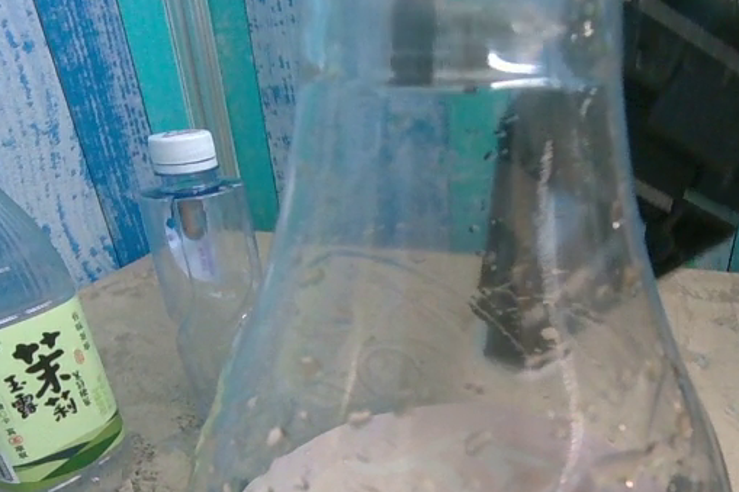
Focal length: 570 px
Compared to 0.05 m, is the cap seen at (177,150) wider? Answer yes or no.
No.
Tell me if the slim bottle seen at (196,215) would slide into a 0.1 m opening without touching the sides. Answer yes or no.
Yes.
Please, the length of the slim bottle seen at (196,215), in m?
About 0.129 m.
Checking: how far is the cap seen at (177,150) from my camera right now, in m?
About 0.290 m.
